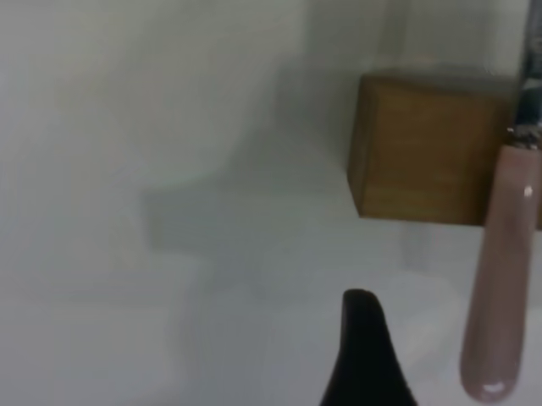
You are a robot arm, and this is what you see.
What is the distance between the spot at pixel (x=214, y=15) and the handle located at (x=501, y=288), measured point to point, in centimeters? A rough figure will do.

About 11 centimeters.

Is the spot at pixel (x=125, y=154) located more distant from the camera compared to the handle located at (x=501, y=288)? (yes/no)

Yes.

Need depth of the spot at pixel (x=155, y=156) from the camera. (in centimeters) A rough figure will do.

About 17 centimeters.

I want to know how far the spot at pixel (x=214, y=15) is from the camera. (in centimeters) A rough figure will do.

About 16 centimeters.

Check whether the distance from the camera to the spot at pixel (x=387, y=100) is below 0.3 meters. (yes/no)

Yes.

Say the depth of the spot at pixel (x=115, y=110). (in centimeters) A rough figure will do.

About 17 centimeters.

